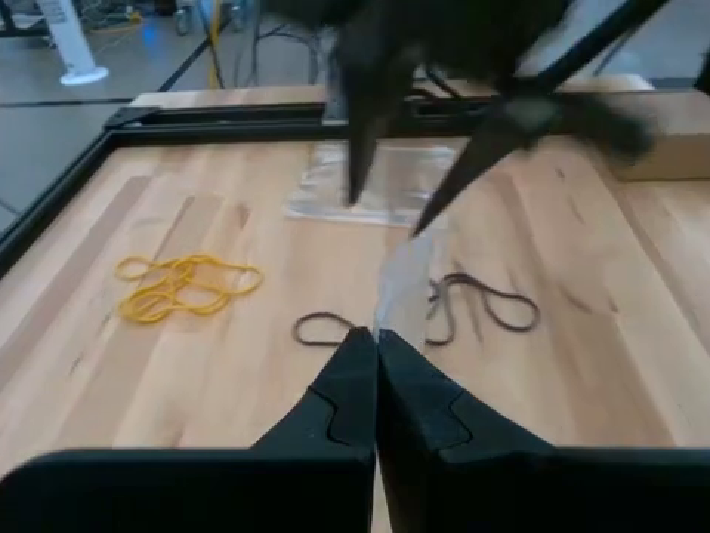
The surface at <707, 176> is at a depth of 496 millimetres.
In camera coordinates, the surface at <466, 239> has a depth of 446 millimetres.
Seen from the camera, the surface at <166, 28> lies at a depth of 3771 millimetres.
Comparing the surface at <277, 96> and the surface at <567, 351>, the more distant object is the surface at <277, 96>.
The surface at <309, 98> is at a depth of 675 millimetres.
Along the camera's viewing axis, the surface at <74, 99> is 2745 millimetres out.
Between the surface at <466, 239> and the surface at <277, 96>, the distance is 388 millimetres.
